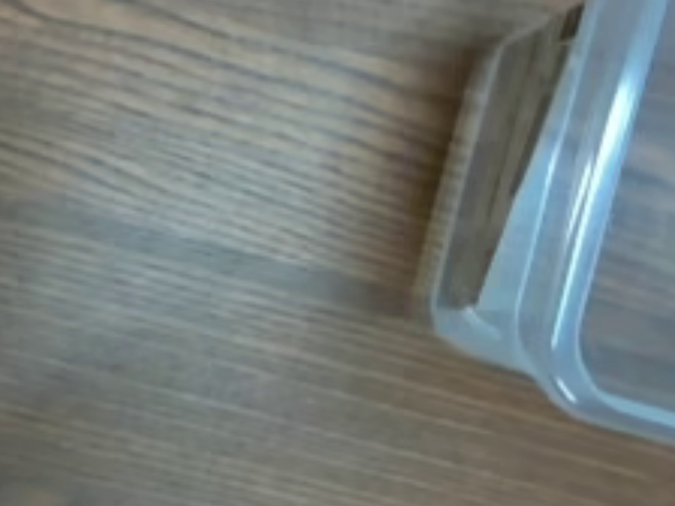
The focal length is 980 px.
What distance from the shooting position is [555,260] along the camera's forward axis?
0.837ft

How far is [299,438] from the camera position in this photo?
33.2cm

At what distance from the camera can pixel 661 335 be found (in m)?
0.375

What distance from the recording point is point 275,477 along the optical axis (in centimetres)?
33.0

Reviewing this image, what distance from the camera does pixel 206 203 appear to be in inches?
12.67

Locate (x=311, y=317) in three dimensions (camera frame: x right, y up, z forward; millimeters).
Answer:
(-10, -22, 334)

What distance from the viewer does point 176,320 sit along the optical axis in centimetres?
31.9

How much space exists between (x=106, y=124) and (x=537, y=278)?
0.141 m

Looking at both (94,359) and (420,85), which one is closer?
(94,359)

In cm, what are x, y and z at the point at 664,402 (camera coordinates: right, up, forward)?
(11.2, -5.3, 37.5)

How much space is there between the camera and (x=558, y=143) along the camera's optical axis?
268 millimetres

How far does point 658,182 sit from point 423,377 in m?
0.108

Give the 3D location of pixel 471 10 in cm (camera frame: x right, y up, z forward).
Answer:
(4.2, 8.1, 35.1)

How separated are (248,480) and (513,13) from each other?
182 millimetres

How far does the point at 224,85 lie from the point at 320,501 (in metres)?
0.143

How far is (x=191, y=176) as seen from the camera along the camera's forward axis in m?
0.320

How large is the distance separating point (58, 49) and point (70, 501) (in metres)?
0.147

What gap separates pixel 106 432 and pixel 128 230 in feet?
0.218

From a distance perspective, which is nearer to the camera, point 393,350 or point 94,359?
point 94,359

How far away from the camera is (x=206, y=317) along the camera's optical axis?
1.056ft
